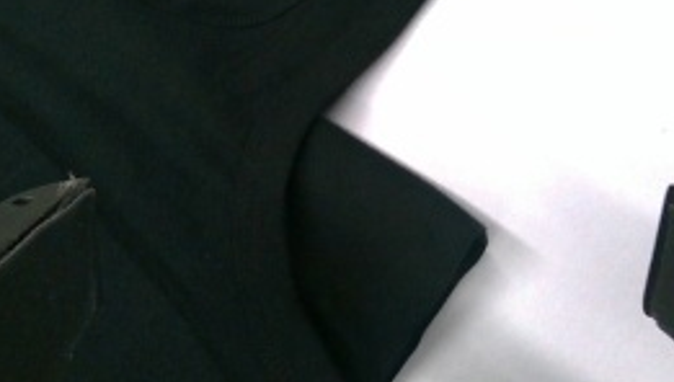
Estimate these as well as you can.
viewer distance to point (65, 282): 0.08 m
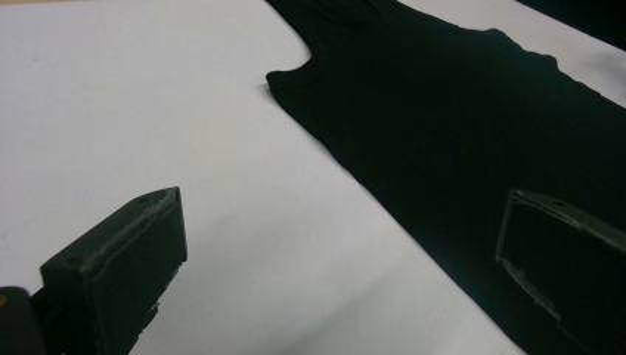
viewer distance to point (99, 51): 0.26 m
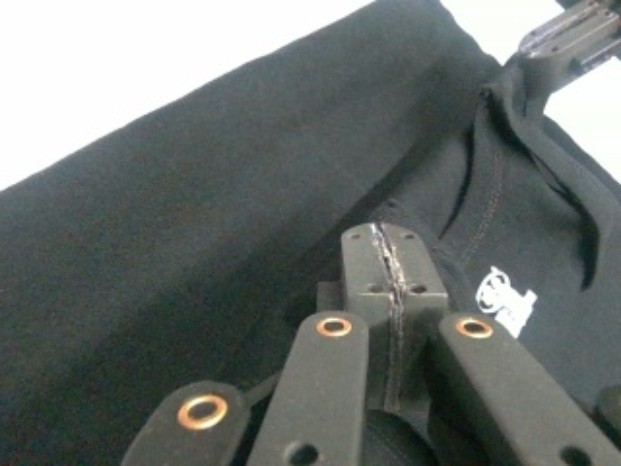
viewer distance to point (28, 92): 0.15 m
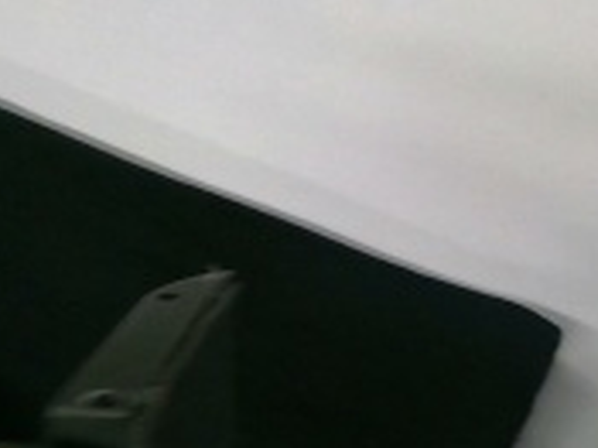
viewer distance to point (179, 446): 0.08 m
